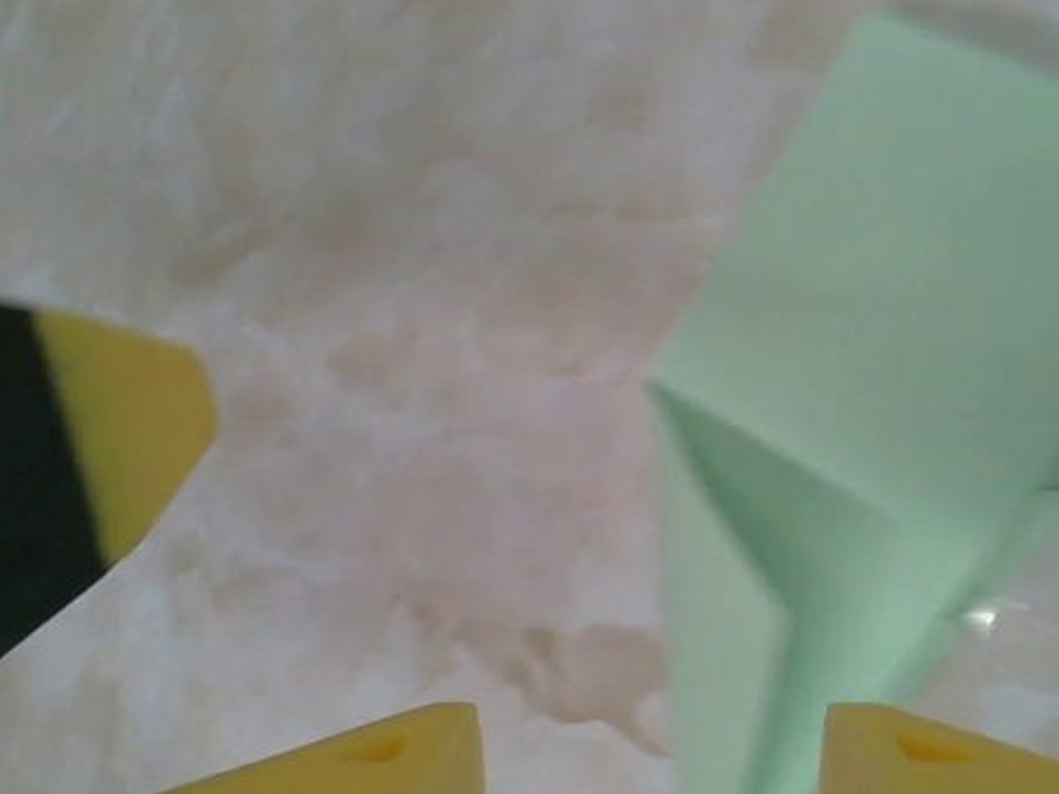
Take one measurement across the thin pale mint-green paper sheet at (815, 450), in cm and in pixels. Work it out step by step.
True size ≈ 9.1 cm
Opposite edges: (664, 355), (1004, 570)
Size in the image = √((1004 - 664)² + (570 - 355)²) = 402 px
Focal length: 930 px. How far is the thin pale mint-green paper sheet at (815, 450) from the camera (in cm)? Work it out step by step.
Distance from the camera = focal length × true size / size in the image = 930 × 9.1 / 402 = 21.1 cm
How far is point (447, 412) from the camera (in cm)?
25.1
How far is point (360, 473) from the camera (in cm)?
25.9
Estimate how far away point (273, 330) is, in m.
0.281
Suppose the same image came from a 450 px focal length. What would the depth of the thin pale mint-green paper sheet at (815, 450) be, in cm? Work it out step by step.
Distance from the camera = focal length × true size / size in the image = 450 × 9.1 / 402 = 10.2 cm
